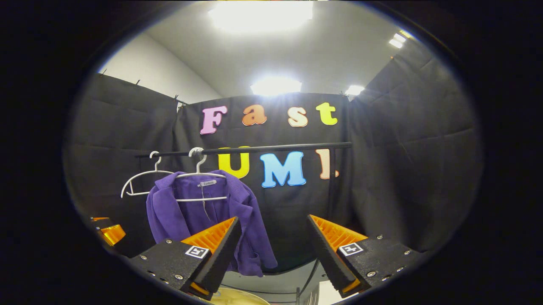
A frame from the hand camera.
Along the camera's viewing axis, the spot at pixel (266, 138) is 1.251 meters out.
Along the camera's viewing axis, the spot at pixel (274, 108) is 1.320 meters out.
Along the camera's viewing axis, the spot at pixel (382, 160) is 0.740 meters out.
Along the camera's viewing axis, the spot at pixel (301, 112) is 1.297 meters out.
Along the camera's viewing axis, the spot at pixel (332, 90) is 3.398 meters out.
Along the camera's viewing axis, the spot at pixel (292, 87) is 3.412 meters out.
